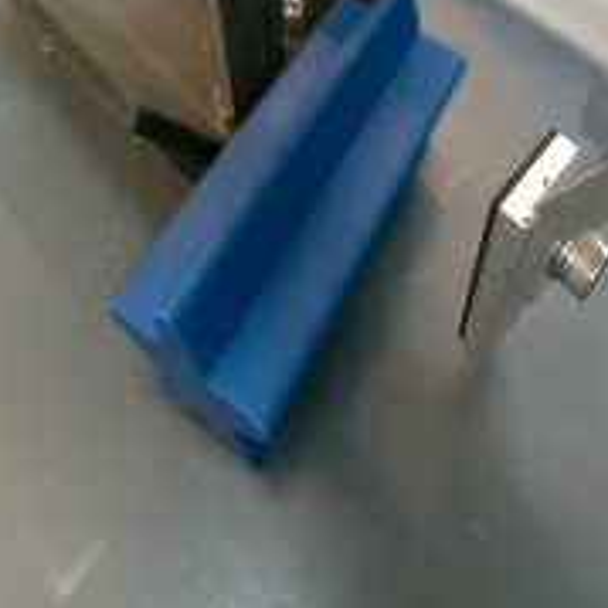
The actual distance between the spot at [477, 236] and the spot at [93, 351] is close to 111 mm.
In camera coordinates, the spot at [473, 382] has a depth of 136 mm.
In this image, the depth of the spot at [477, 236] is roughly 155 mm.
